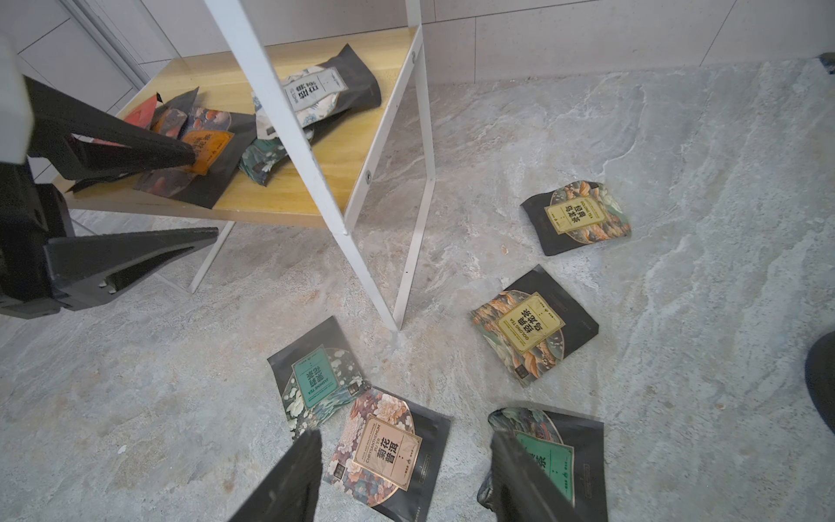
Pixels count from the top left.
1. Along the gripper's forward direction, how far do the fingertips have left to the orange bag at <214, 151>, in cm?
About 16.9cm
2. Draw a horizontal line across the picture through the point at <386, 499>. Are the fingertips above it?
Yes
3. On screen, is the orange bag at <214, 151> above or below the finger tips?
Above
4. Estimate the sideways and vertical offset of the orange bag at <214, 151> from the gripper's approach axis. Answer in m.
0.143m left; 0.069m up
